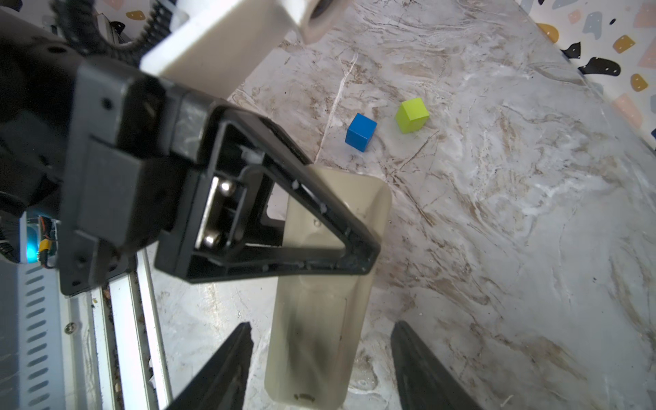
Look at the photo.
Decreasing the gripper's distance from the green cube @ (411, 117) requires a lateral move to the right.
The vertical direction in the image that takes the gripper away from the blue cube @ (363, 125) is down.
